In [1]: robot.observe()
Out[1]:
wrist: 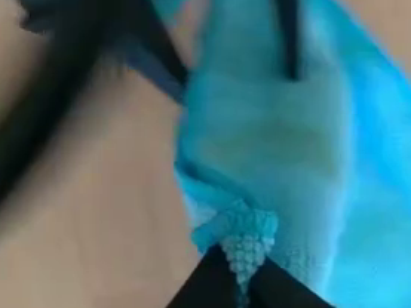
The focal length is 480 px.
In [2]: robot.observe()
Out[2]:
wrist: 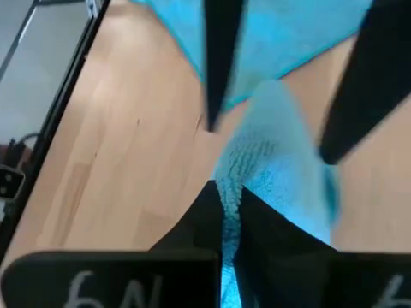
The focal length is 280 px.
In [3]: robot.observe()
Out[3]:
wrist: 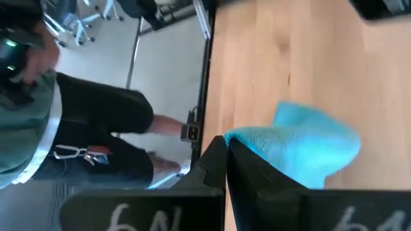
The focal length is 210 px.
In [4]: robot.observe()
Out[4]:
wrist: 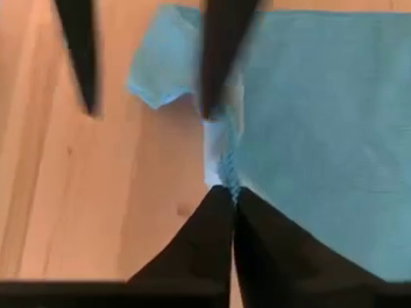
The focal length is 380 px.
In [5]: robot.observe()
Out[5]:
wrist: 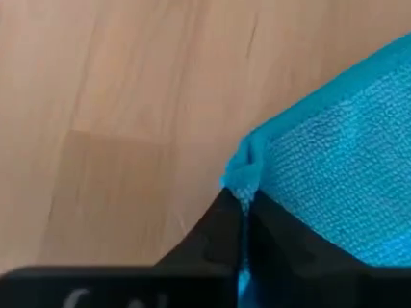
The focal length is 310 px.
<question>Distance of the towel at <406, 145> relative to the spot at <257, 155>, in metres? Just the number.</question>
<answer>0.053</answer>
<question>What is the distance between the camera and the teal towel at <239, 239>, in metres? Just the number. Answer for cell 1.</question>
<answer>0.102</answer>
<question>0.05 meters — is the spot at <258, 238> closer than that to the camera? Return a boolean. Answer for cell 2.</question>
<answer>False</answer>
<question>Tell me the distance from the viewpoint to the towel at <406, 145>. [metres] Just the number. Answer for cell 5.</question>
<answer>0.109</answer>
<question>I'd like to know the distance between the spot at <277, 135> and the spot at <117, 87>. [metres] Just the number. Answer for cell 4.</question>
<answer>0.158</answer>
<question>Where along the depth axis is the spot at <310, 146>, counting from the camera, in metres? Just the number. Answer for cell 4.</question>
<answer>0.323</answer>
